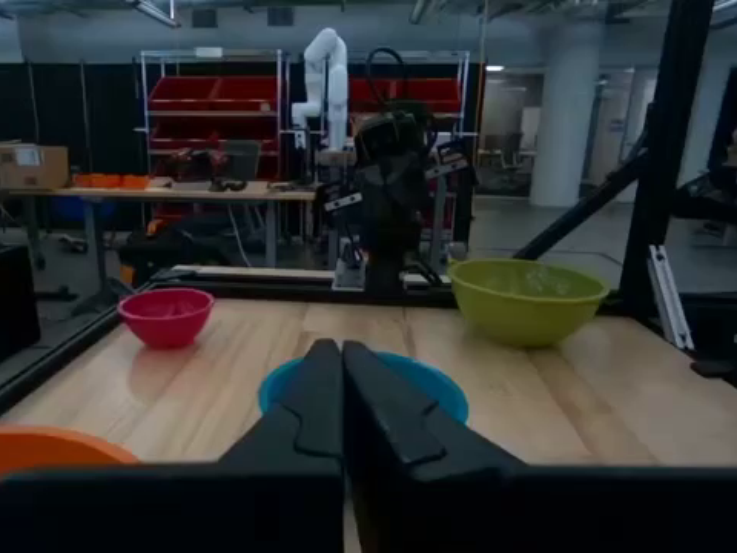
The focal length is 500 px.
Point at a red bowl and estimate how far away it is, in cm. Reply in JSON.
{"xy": [161, 324], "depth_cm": 57.0}
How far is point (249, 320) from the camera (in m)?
0.697
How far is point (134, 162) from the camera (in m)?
3.808
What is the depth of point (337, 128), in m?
2.459
